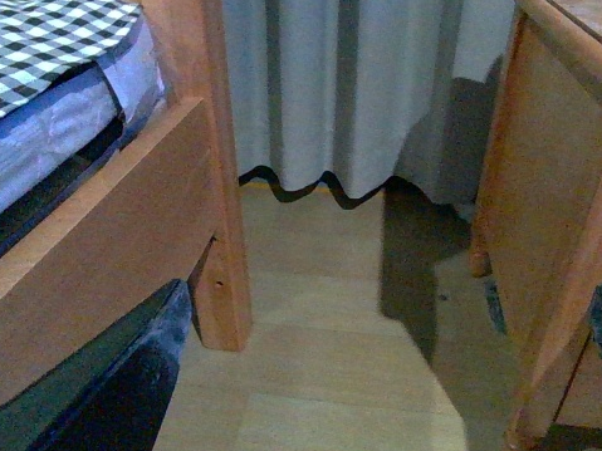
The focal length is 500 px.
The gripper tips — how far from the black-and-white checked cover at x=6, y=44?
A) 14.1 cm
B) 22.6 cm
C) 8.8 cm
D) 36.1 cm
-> D)
